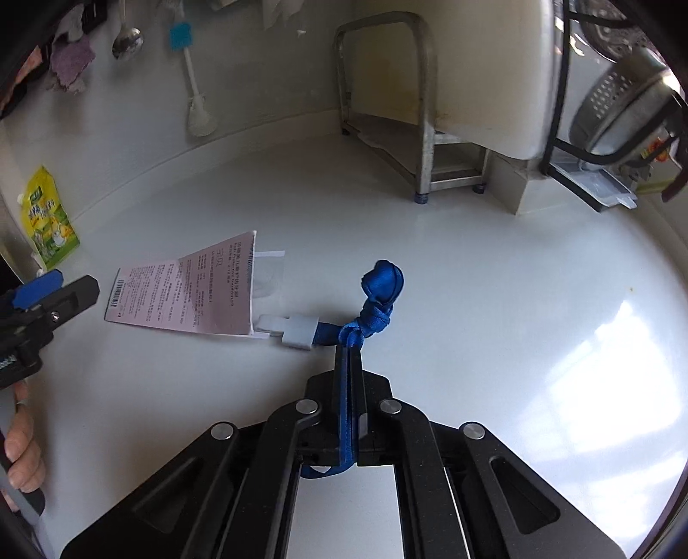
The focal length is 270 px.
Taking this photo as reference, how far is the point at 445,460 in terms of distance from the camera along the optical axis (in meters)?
0.064

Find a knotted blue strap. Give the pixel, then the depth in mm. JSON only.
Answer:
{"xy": [374, 310], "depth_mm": 128}

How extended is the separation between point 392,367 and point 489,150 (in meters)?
0.207

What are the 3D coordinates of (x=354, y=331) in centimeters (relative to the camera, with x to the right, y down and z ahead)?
(0.5, 1.9, 13.3)

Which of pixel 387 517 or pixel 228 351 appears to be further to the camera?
pixel 228 351

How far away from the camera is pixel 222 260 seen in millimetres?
143

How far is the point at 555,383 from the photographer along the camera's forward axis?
11.3 centimetres

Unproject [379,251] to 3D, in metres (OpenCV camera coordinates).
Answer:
(0.024, -0.029, 0.186)

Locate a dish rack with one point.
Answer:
[563,79]

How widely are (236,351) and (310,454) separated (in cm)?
9.7

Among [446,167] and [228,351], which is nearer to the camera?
[228,351]

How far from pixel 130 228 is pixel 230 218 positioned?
0.587 feet

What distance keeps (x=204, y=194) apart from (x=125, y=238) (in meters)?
0.124

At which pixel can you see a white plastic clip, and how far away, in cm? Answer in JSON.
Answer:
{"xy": [297, 331], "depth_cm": 14.5}

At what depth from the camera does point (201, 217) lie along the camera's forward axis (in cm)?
24.1

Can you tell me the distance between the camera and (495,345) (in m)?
0.134

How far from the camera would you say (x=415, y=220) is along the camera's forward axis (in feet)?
0.670

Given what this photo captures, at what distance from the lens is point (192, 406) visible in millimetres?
125

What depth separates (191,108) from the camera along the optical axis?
9.65 inches

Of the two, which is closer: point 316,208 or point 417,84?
point 417,84
